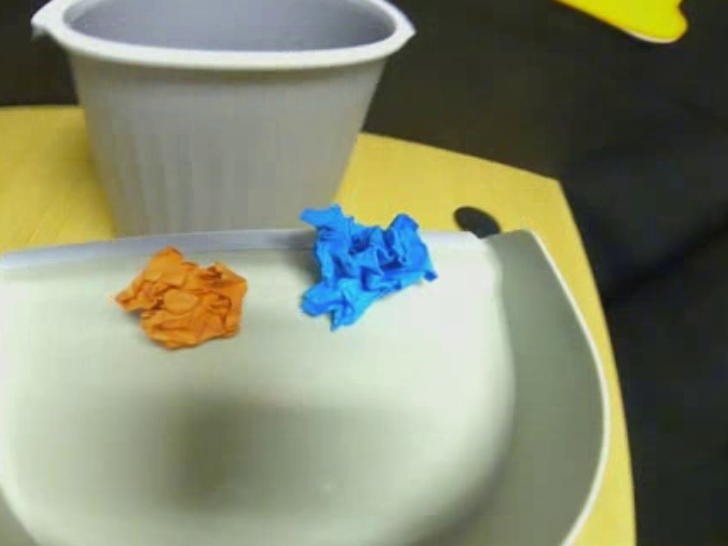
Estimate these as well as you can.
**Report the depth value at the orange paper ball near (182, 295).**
0.17 m

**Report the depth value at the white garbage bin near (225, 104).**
0.27 m

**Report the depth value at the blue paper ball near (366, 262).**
0.18 m

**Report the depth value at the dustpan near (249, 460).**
0.15 m

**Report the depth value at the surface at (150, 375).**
0.16 m

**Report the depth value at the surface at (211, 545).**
0.13 m

